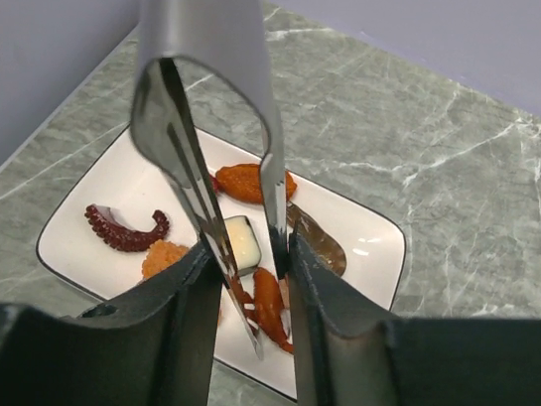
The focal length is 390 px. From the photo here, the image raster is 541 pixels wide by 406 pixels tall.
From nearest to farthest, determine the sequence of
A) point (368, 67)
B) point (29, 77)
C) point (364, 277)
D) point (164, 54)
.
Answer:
point (164, 54), point (364, 277), point (29, 77), point (368, 67)

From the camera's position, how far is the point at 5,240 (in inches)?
11.86

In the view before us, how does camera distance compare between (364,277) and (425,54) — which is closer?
(364,277)

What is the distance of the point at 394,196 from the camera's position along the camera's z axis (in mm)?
360

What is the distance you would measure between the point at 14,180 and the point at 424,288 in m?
0.356

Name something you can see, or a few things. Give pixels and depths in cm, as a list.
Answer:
- white plate [377,237]: 31.2 cm
- white cube [244,242]: 28.8 cm
- dark red tentacle [122,235]: 28.6 cm

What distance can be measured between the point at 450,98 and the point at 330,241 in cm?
23.5

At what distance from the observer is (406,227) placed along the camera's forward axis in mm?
348

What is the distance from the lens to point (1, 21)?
301mm

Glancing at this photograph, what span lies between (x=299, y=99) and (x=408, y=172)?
13.0cm

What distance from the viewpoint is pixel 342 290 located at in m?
0.091

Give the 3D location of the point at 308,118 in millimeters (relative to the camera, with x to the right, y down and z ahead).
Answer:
(38, -84, 387)

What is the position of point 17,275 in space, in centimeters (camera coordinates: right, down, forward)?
(-19.1, 5.5, 29.2)

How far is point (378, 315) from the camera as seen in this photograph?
0.074m

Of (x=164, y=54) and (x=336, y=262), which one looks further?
(x=336, y=262)

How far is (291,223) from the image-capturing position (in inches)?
12.53

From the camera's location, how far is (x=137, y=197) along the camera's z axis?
0.312m

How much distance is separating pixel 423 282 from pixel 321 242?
96 millimetres
